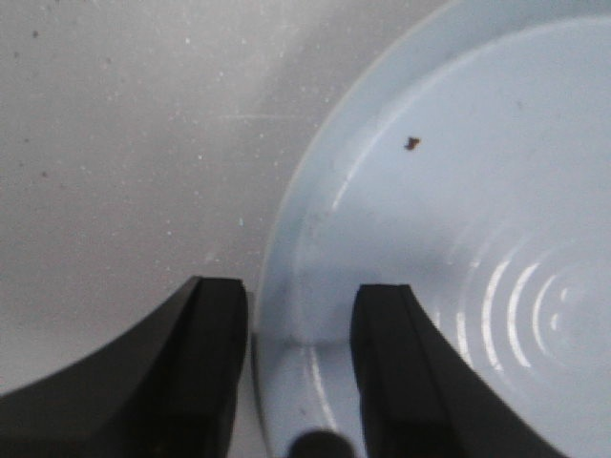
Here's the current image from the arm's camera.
**Question:** Estimate how far from the lens the spot at pixel (132, 340) is. In centimeters, please. Number only.
**Answer:** 8.2

**Question:** Depth estimate for the spot at pixel (558, 296), please. In centimeters, please. Number only.
**Answer:** 12.9

**Question:** The spot at pixel (122, 162) closer than the spot at pixel (497, 437)? True or false?
**Answer:** False

**Question:** Camera-to-spot at pixel (536, 191) range, in centimeters? Number only.
**Answer:** 12.5

